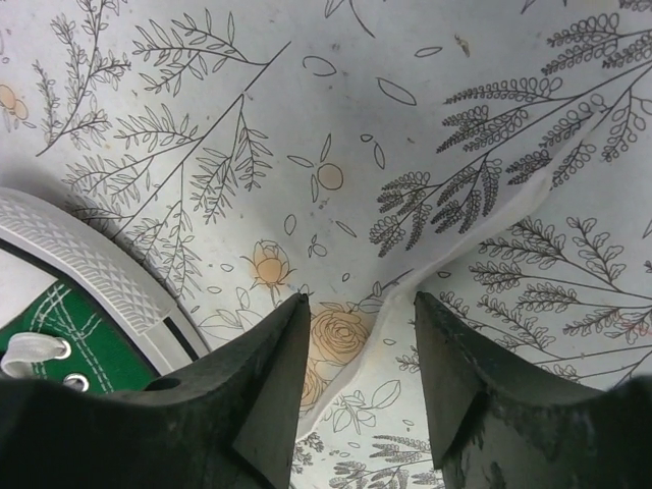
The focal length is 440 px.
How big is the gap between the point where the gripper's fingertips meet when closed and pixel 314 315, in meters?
0.032

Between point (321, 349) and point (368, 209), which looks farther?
point (321, 349)

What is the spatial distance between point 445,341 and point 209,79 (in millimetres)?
112

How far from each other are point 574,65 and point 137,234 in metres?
0.176

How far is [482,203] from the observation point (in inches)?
4.97

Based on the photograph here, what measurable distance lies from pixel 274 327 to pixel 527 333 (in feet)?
0.270

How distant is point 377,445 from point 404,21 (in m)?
0.166

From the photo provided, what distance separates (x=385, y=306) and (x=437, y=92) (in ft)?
0.246

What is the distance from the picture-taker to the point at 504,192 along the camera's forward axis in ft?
0.400

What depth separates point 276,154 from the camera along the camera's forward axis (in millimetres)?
150

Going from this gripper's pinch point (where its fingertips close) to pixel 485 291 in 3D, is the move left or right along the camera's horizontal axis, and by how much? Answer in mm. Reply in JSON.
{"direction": "right", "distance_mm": 39}

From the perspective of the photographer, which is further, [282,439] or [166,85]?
[166,85]

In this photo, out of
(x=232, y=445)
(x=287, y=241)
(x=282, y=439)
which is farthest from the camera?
(x=287, y=241)

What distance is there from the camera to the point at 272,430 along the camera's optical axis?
100 millimetres

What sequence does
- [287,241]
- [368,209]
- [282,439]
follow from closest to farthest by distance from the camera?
[282,439] → [368,209] → [287,241]

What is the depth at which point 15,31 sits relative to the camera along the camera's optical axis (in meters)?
0.178

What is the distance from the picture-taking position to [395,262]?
5.82 inches

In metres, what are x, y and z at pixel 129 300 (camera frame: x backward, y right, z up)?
(-0.191, -0.081, -0.023)

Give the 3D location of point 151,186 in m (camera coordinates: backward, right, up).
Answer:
(-0.183, -0.069, 0.023)

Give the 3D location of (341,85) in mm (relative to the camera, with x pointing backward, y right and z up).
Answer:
(-130, 5, 47)

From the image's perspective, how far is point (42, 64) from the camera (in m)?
0.180

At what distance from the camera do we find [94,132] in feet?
0.601

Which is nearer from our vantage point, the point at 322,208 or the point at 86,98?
the point at 322,208

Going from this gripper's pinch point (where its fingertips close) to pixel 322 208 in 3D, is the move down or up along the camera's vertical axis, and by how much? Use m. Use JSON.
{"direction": "up", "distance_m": 0.032}

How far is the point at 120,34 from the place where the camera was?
0.157 metres

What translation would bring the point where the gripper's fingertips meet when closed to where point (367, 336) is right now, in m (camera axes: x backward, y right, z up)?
(-0.019, 0.003, -0.015)

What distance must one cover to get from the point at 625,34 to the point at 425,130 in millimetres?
52
